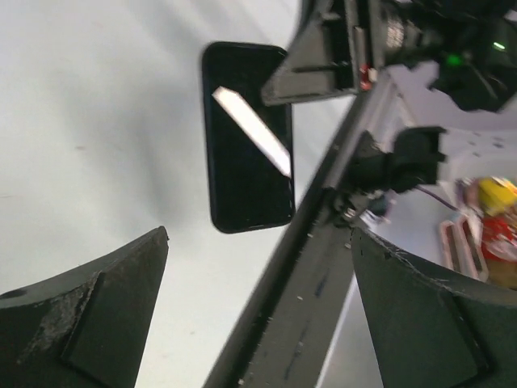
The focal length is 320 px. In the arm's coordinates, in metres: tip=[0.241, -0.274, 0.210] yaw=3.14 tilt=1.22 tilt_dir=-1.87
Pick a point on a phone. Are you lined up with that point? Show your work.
Phone: pixel (252, 189)
Spot straight below the gripper: (131, 253)
Offset right in the picture: about 0.059 m
Offset up in the picture: about 0.048 m
Picture right, in the arm's axes = (cos(yaw), sin(yaw)) = (cos(3.14), sin(3.14)) = (-1.000, 0.002)
Picture up, in the arm's axes = (-sin(yaw), cos(yaw)) = (-0.002, -1.000)
Move = offset right * picture right + offset up * picture up = 0.059 * (-1.000, 0.002) + 0.048 * (-0.002, -1.000) = (-0.059, -0.048) m
Target = tip + move = (0.241, -0.274) + (-0.059, -0.048) = (0.182, -0.322) m
Distance to move = sqrt((-0.059)^2 + (-0.048)^2) = 0.076 m
Lined up (within 0.02 m)? 0.076 >= 0.02, so no
